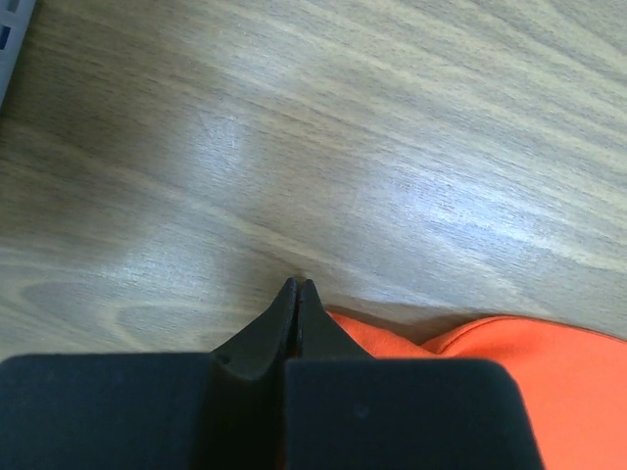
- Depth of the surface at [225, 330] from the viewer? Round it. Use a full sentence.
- The surface at [225, 330] lies at roughly 16cm from the camera.
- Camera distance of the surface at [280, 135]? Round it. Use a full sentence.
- The surface at [280, 135] is at a depth of 14cm.
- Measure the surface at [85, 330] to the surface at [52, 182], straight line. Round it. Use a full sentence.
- A straight line from the surface at [85, 330] to the surface at [52, 182] would be 6cm long.
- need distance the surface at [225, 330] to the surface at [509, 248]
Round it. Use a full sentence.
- Measured point to point, the surface at [225, 330] and the surface at [509, 248] are 12cm apart.
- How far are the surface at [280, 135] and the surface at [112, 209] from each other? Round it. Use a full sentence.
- Between the surface at [280, 135] and the surface at [112, 209], the distance is 7cm.
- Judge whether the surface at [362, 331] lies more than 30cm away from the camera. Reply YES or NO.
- NO.
